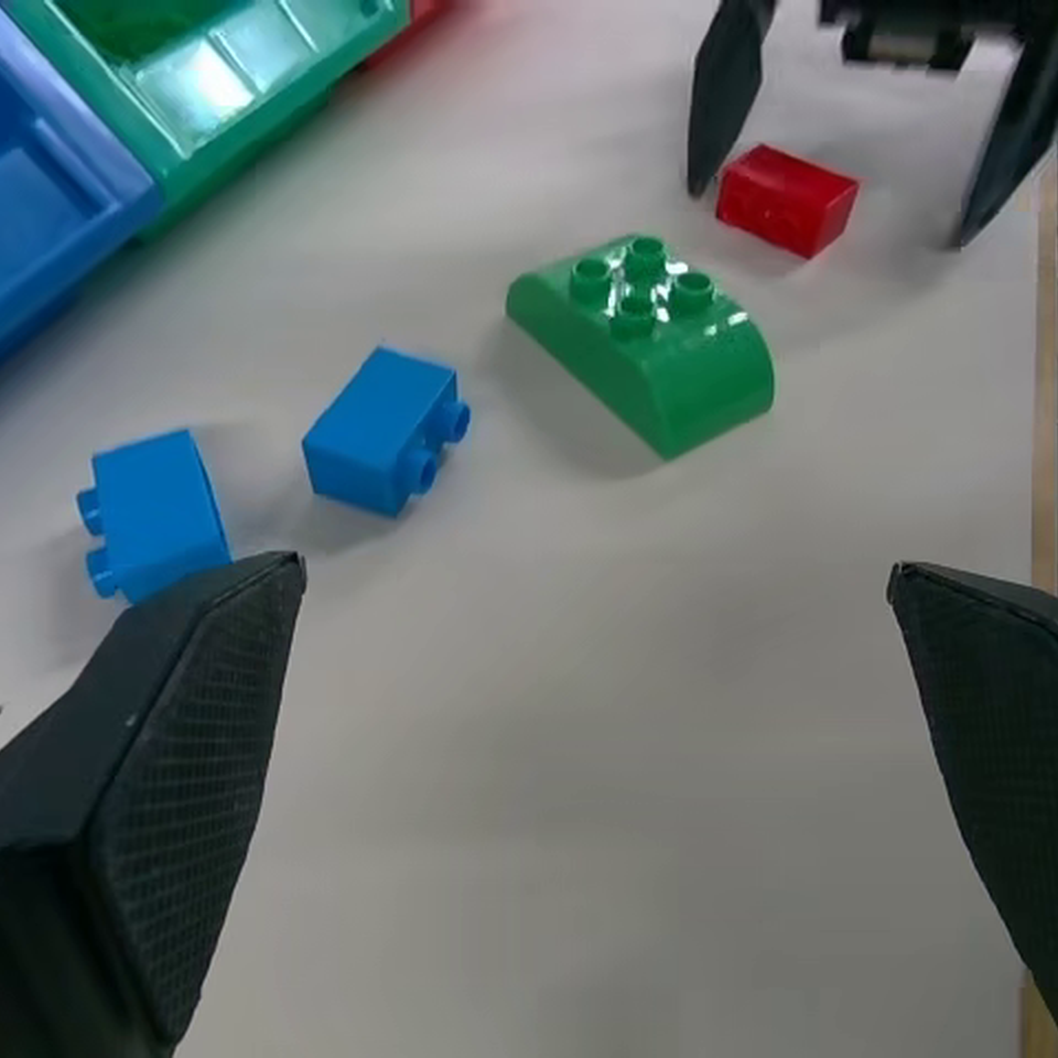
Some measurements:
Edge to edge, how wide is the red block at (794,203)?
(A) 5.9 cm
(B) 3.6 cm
B
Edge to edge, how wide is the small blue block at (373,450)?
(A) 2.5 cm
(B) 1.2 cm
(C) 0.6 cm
A
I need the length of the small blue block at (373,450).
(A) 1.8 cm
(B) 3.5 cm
B
